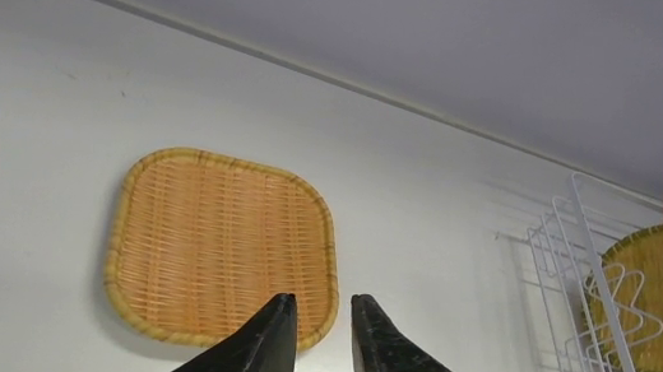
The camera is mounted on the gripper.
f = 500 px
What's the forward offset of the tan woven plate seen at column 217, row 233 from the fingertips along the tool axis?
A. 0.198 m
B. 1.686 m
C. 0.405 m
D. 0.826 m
A
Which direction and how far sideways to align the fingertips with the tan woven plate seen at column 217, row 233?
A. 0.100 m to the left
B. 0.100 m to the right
A
